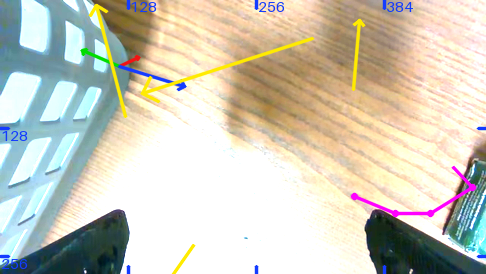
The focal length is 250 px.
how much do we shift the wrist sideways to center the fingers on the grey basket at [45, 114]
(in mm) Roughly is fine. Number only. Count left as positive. +100
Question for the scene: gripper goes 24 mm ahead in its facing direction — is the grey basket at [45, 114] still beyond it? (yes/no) Yes.
